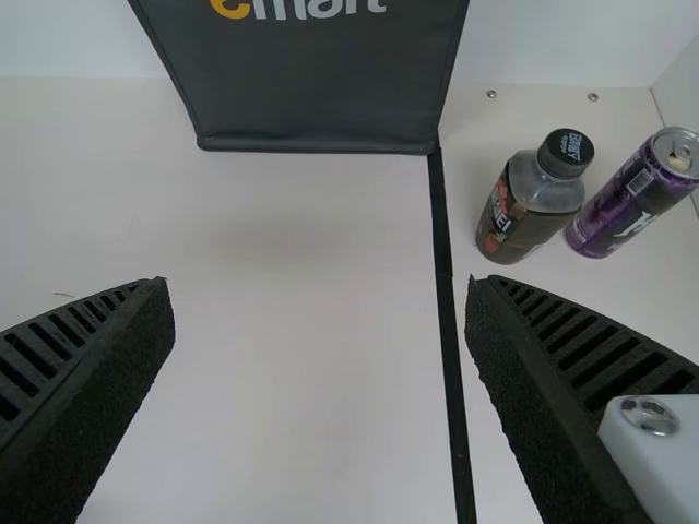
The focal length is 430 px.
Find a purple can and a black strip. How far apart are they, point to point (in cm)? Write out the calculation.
Purple can: at (639, 195), depth ≈ 38.6 cm
Black strip: at (447, 263), depth ≈ 48.3 cm
Offset across the image ≈ 16.6 cm
Depth offset = 48.3 − 38.6 = 9.7 cm
Total distance = √(offset across the image² + depth offset²) = √(16.6² + 9.7²) = 19.2 cm
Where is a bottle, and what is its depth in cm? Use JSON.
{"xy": [530, 201], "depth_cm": 37.5}
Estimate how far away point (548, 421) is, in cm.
7.1
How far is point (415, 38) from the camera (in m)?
0.407
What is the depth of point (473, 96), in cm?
59.5
